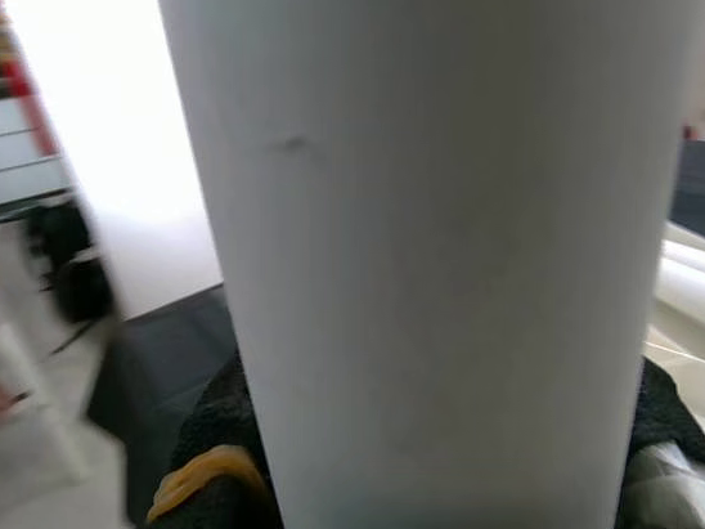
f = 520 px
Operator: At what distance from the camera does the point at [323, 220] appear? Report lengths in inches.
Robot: ~1.8 inches
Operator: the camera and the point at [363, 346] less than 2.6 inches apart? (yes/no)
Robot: yes
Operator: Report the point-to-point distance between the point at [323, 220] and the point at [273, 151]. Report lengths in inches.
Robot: ~0.3 inches
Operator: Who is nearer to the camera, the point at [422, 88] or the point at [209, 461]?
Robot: the point at [422, 88]
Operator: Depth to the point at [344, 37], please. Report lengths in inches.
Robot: ~1.5 inches
